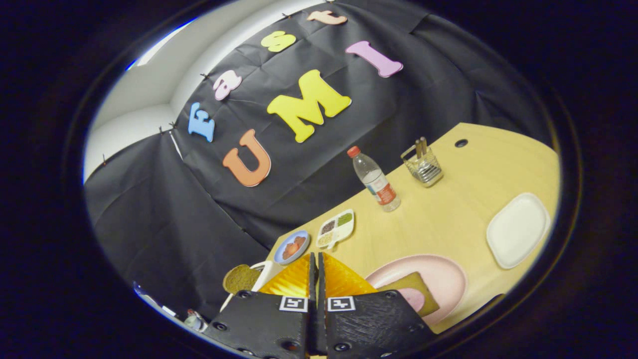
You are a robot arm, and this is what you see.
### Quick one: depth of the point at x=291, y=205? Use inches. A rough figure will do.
36 inches.

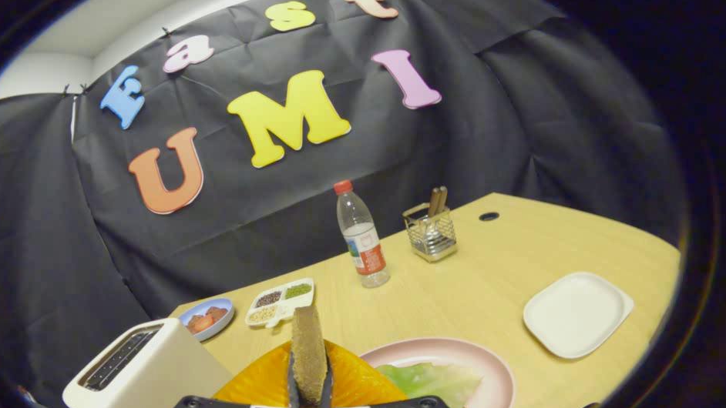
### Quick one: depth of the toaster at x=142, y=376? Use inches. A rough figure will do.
3 inches.

